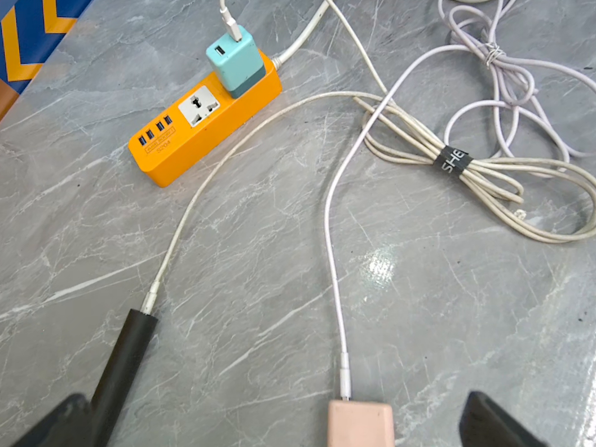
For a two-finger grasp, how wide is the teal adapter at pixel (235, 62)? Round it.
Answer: 4 centimeters.
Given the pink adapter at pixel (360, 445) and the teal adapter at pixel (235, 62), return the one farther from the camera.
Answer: The teal adapter.
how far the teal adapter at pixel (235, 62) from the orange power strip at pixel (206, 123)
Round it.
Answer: 6 centimeters.
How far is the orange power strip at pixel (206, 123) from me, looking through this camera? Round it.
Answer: 36 centimeters.
